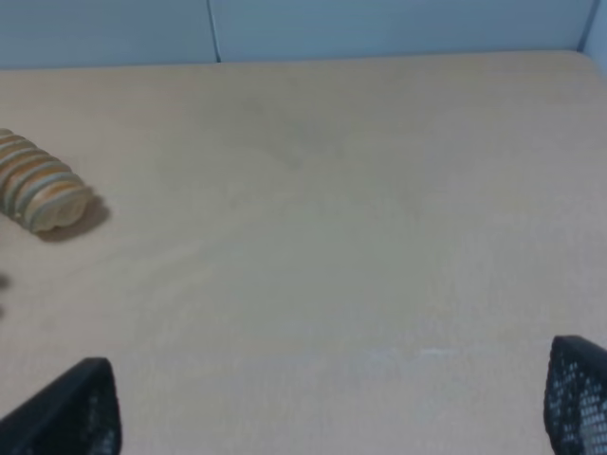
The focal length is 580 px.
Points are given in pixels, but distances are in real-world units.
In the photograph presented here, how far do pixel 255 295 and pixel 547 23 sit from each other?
19.42 inches

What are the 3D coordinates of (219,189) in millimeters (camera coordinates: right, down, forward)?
(-80, -36, 534)

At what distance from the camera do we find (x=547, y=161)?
0.562 meters

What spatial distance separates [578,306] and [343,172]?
0.231 metres

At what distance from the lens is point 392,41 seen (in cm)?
68.6

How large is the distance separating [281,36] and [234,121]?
13.6 cm

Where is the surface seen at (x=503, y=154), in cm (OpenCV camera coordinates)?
(19.4, -7.3, 57.0)

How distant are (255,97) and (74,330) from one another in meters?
0.326

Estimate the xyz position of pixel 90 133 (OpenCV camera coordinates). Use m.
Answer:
(-0.219, -0.097, 0.592)

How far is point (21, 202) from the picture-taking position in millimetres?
460

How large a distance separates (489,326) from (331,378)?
4.93 inches

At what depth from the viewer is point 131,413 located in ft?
1.243

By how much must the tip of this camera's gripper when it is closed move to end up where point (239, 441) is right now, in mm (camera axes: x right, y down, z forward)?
(-44, 104, 246)

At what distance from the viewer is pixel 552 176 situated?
0.546 m

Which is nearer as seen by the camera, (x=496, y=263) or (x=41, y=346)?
(x=41, y=346)

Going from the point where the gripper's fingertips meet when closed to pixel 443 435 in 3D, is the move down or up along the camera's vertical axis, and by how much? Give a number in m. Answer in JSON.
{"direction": "down", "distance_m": 0.101}

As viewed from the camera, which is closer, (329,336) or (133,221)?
(329,336)

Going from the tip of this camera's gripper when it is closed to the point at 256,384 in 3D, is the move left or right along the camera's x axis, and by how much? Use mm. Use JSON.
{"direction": "left", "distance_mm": 36}

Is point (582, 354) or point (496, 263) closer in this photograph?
point (582, 354)

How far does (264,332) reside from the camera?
1.386 ft

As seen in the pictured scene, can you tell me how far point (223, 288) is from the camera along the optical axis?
0.452 m

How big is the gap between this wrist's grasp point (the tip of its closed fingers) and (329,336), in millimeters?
304

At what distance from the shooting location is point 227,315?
0.433 metres

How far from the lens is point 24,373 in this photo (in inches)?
15.74

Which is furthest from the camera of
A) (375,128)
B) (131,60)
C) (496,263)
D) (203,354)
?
(131,60)

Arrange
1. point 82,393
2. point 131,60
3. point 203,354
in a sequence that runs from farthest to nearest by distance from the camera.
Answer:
point 131,60 > point 203,354 > point 82,393

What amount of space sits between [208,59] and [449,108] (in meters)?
0.286
